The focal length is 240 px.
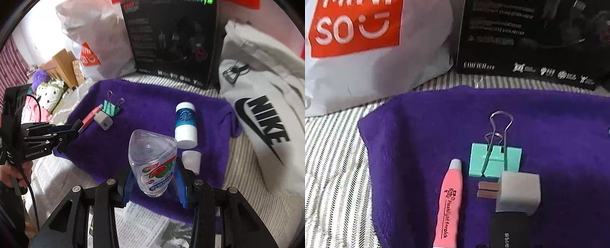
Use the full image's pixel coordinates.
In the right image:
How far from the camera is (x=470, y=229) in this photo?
16.0 centimetres

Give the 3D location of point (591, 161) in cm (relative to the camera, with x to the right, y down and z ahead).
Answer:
(13.5, 3.3, 21.1)

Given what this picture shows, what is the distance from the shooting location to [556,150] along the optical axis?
0.218m

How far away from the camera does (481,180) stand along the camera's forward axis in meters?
0.191

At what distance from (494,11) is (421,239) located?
24.4 cm

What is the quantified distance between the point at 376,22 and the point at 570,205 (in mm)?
227

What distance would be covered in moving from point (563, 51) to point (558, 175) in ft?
0.582

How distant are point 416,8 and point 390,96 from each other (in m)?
0.112

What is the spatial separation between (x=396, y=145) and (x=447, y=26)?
15.6cm

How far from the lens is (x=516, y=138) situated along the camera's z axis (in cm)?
22.7

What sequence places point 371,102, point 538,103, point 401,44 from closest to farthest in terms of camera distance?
point 401,44
point 538,103
point 371,102

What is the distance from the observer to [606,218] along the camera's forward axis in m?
0.164

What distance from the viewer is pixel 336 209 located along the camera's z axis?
0.176 metres

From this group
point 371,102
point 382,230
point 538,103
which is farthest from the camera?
point 371,102

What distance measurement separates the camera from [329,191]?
0.620 feet

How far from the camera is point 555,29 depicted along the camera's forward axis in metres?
0.264

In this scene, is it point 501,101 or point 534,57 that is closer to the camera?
point 501,101

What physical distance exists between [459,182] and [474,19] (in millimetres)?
191

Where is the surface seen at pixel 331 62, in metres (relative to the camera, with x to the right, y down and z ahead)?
(-0.121, -0.066, 0.200)

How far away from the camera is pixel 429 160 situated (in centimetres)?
20.2

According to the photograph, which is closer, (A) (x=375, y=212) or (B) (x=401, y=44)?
(A) (x=375, y=212)

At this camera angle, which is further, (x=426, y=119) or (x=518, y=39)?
(x=518, y=39)

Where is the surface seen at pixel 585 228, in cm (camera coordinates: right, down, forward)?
(10.3, 8.1, 15.8)
